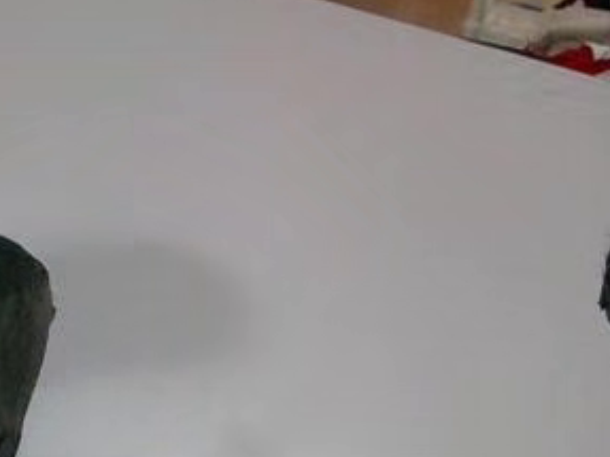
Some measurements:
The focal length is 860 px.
### Please compare the point at x=209, y=277 and the point at x=253, y=455 and say which is nearer to the camera.
[A] the point at x=209, y=277 [B] the point at x=253, y=455
B

### Let me know the depth of the point at x=207, y=381.
[A] 0.14m [B] 0.41m [C] 0.20m [D] 0.29m
D

### How far is it from the point at x=207, y=381 over to the point at x=264, y=266?
[A] 0.12m [B] 0.08m
B

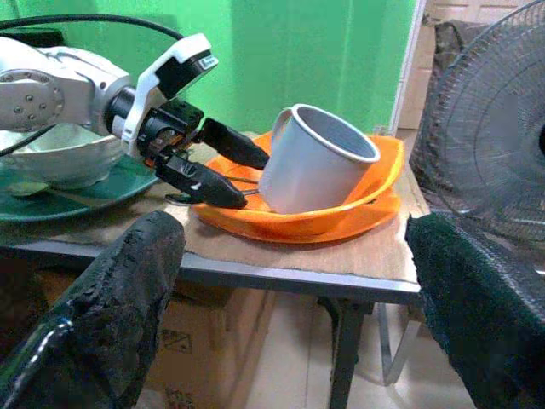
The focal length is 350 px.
### Please compare the point at x=25, y=129 and the point at x=262, y=207 and say which is nearer to the camera.
[A] the point at x=25, y=129 [B] the point at x=262, y=207
A

### Let me know the depth of the point at x=463, y=29.
[A] 0.80m [B] 0.45m
A

### How far is it from the point at x=94, y=112 over to the point at x=25, y=129?
[A] 0.16m [B] 0.05m [C] 0.08m [D] 0.11m
B

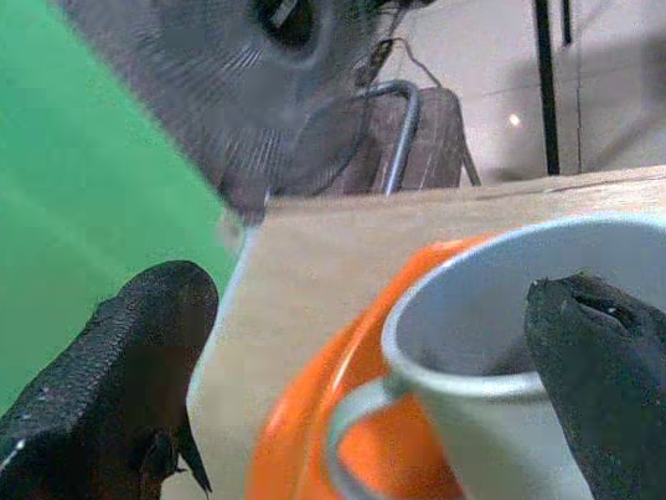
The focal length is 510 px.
### Please compare the point at x=60, y=367 and the point at x=189, y=222 and say which is nearer to the camera.
[A] the point at x=60, y=367 [B] the point at x=189, y=222
A

### Let me know the depth of the point at x=205, y=13.
[A] 0.13m [B] 0.07m [C] 0.25m [D] 0.48m
D

### How far is it from the point at x=189, y=97 over to the point at x=160, y=433?
[A] 0.26m [B] 0.45m
B

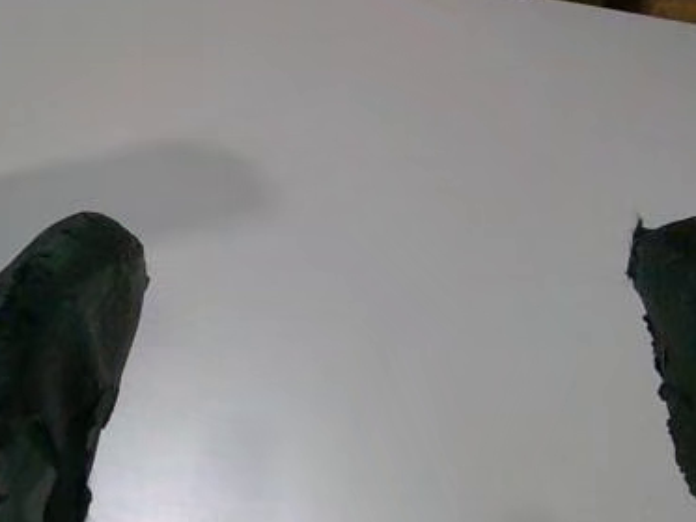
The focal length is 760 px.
### Please compare the point at x=652, y=302 and the point at x=318, y=220 and say which is nearer to the camera.
[A] the point at x=652, y=302 [B] the point at x=318, y=220
A

### Let me know the depth of the point at x=661, y=321.
[A] 0.10m [B] 0.14m
A

### How far is it from the point at x=262, y=351 over to the point at x=652, y=302?
[A] 0.18m [B] 0.30m
A

